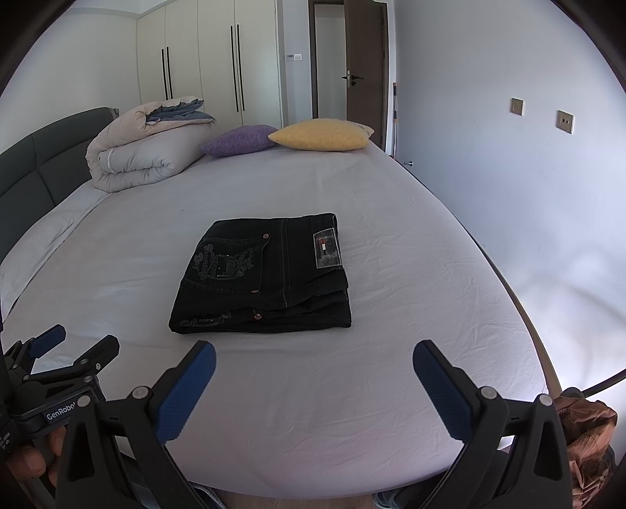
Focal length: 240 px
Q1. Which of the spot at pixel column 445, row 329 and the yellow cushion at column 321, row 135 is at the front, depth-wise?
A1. the spot at pixel column 445, row 329

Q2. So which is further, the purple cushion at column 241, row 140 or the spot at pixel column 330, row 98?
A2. the spot at pixel column 330, row 98

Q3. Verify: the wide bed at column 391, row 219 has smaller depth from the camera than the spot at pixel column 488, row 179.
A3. yes

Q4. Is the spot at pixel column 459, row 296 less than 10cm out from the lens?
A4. no

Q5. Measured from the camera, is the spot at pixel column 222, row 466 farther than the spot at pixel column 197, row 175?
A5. no

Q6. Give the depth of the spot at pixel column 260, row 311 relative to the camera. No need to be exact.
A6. about 28cm

